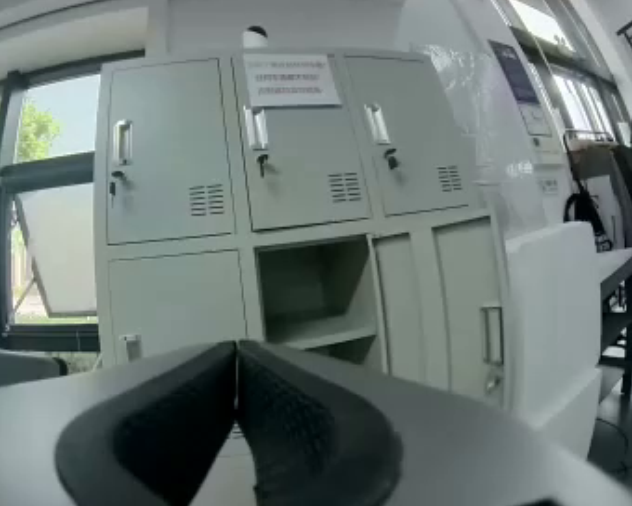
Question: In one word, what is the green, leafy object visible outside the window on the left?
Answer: Tree

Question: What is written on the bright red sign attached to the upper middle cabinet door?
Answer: The sign on the upper middle cabinet door is white, not bright red.

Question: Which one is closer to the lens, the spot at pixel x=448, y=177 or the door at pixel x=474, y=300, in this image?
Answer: the door at pixel x=474, y=300

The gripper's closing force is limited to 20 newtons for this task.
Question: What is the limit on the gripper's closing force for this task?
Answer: The gripper's closing force is limited to 20 newtons.

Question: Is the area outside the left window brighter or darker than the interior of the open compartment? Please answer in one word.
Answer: Brighter

